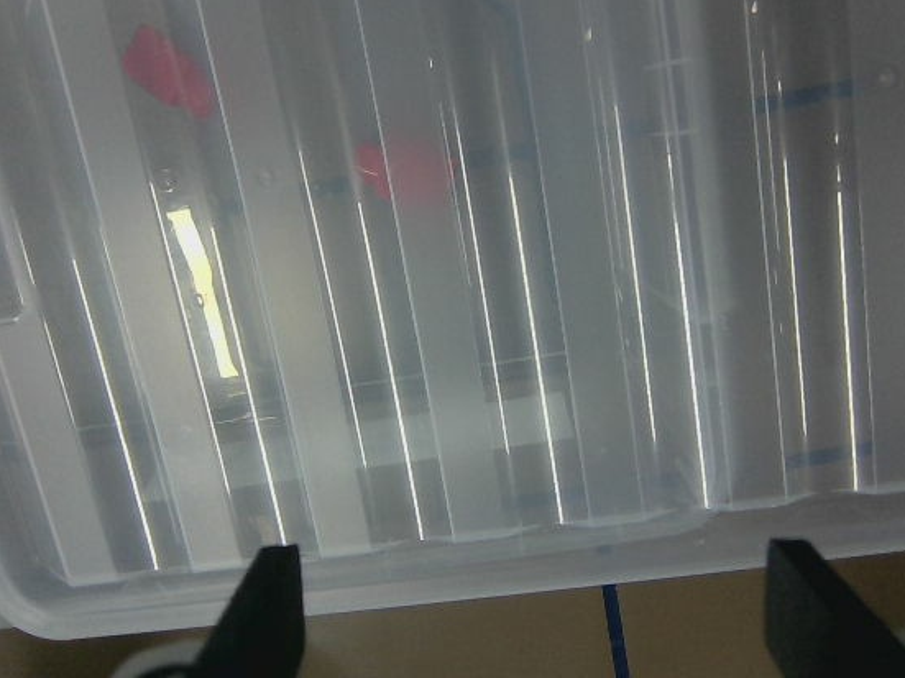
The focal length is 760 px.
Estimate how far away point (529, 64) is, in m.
0.302
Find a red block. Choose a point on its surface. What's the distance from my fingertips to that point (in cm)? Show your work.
Where the fingertips would meet: at (531, 564), depth ≈ 16.0 cm
Red block: at (165, 71), depth ≈ 30.8 cm
Ahead = object depth − fingertip depth = 30.8 − 16.0 = 14.8 cm
Right of the fingertips ≈ -13.8 cm
Down from the fingertips ≈ -14.4 cm
Distance = √(ahead² + right² + down²) = √(14.8² + (-13.8)² + (-14.4)²) = 24.8 cm
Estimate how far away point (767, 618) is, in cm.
14.7
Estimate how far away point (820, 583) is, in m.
0.126
